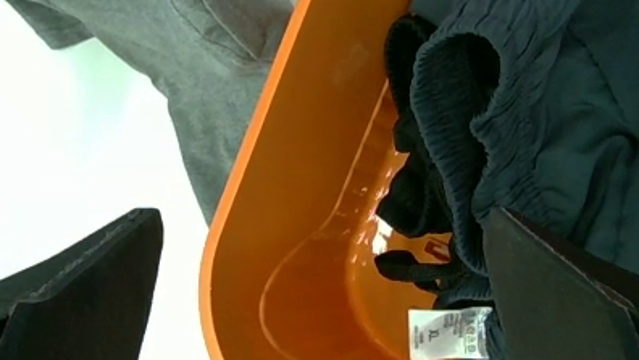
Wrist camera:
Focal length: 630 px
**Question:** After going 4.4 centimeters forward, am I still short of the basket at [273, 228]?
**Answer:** Yes

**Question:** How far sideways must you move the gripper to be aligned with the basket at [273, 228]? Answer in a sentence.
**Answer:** The left/right gap between the gripper fingers and the basket at [273, 228] measures 2.8 centimeters to the left.

